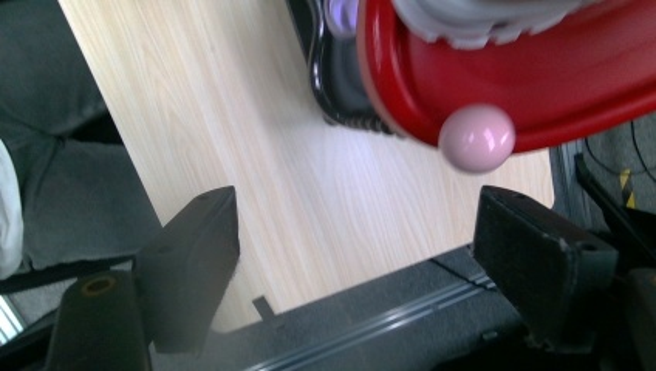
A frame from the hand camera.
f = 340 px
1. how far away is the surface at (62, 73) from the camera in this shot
49.6 cm
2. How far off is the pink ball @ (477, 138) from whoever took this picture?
14.2 cm
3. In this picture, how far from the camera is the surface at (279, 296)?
52.5 cm
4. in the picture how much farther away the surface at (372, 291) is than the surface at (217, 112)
87.5 cm
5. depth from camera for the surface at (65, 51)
48.4 cm
